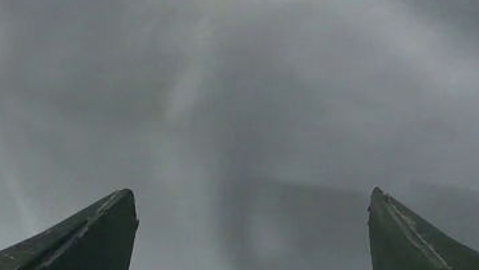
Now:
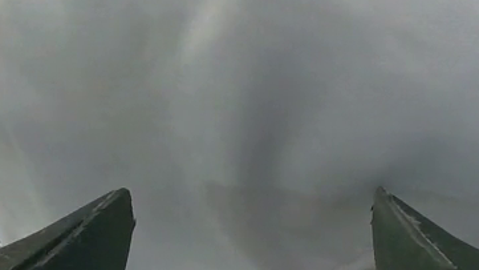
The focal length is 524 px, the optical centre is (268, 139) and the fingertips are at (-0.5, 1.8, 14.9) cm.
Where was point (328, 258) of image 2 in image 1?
out of view
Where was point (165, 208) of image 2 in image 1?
[157, 240]
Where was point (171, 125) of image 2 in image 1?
[161, 173]
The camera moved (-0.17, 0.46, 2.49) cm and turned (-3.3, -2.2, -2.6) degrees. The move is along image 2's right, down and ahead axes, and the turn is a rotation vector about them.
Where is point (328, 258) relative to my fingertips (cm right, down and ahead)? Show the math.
Match in image 1: out of view, so can't triangulate
Depth by eye ≈ 17.2 cm
Right of the camera = (x - centre x) * depth / focal length = (328 - 268) * 17.2 / 524 = 2.0 cm
Down from the camera = (y - centre y) * depth / focal length = (258 - 139) * 17.2 / 524 = 3.9 cm
From the fingertips = (right, down, depth) - fingertips = (2.0, 3.9, 17.2) - (-0.5, 1.8, 14.9) = (2.5, 2.1, 2.3) cm
Would the fingertips close on that exact spot? no
